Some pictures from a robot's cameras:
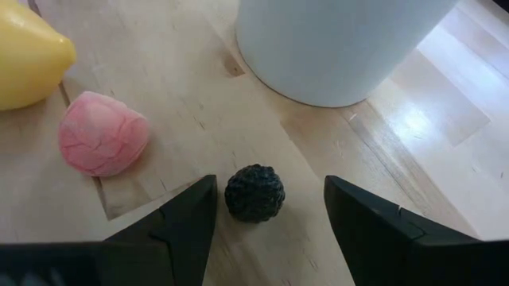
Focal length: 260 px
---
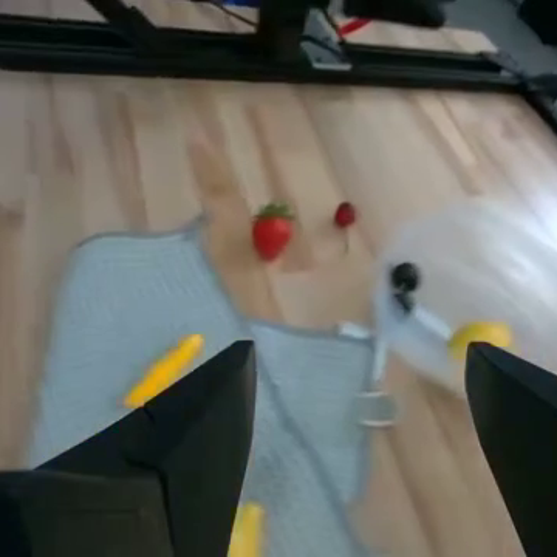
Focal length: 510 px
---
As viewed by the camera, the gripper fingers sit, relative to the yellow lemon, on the left.
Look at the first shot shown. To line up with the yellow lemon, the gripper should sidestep left.
